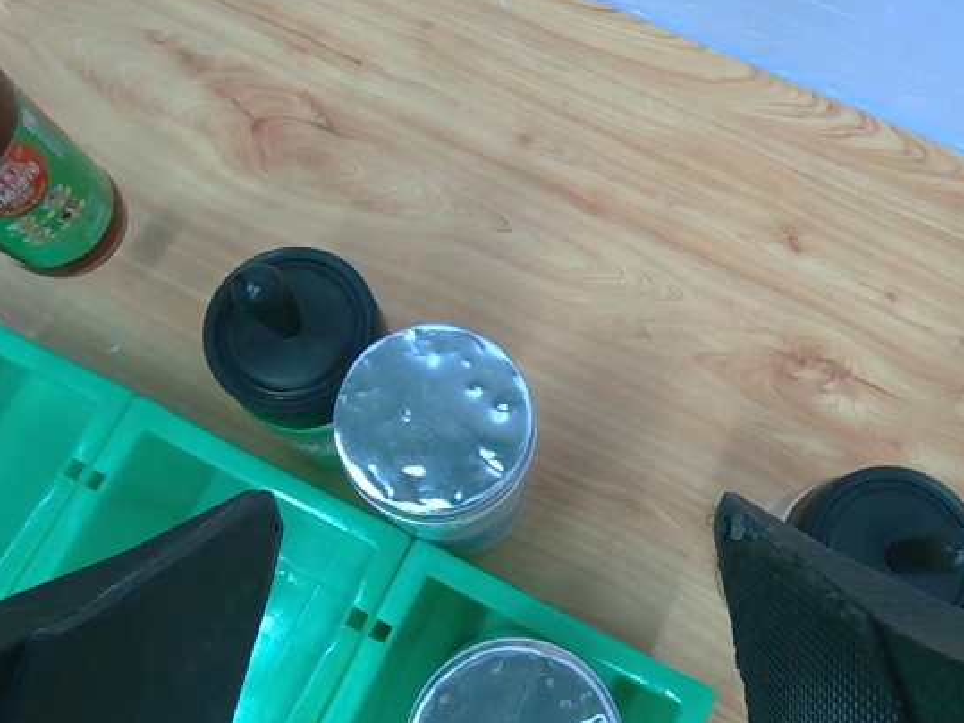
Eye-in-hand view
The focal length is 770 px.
fingertips to the cap at pixel (x=290, y=315) (m) ... 0.13
